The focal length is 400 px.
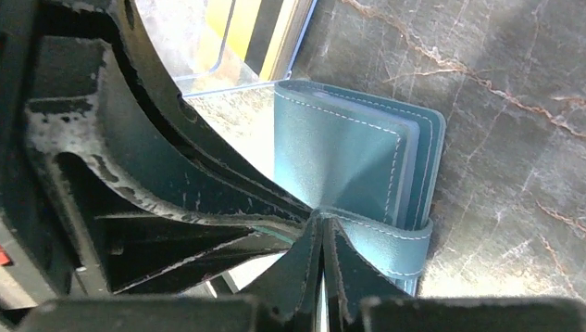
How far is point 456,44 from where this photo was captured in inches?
5.12

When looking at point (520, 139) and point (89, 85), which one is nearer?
point (89, 85)

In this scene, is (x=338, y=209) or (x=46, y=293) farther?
(x=338, y=209)

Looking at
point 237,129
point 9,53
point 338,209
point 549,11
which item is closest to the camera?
point 9,53

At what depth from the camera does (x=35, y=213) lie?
69 mm

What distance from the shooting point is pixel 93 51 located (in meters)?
0.07

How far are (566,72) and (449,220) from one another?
64mm

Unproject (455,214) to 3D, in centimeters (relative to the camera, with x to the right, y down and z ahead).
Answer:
(6.1, 1.8, 14.4)

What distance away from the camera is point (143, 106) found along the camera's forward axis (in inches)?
3.78

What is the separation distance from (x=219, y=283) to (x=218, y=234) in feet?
0.61

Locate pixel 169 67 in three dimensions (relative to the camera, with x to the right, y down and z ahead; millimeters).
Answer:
(-82, -66, 279)

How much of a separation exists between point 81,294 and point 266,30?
0.410 ft

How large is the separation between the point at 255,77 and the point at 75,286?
120 mm

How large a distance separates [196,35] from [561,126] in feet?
0.66

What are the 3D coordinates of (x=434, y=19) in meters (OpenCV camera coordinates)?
(0.048, -0.050, 0.134)

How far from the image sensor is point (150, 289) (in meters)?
0.14

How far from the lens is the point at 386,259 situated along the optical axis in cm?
14.8

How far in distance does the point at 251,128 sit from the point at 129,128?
15.0cm

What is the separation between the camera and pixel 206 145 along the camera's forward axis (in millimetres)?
118

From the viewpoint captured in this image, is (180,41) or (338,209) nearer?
(338,209)

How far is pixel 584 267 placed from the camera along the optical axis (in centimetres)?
11.5

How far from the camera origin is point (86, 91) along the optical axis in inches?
2.58

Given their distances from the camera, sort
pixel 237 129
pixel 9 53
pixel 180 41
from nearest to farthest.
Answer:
pixel 9 53 < pixel 237 129 < pixel 180 41
